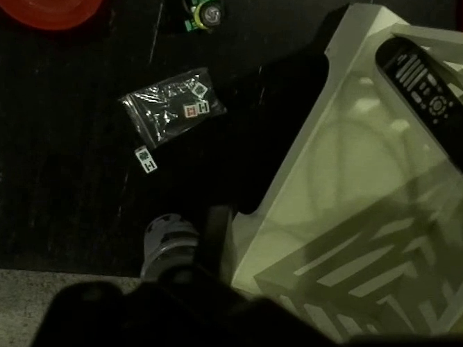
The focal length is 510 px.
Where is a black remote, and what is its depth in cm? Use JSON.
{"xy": [402, 58], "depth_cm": 65.1}
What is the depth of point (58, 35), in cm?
61.4
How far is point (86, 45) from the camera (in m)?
0.628
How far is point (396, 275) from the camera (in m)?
0.804
